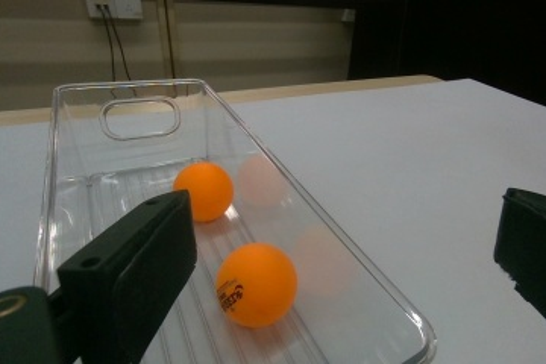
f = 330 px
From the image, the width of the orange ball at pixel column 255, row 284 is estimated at 1.5 inches.
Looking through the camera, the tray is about 11.0 inches away.
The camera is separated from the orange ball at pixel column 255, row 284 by 6.0 inches.
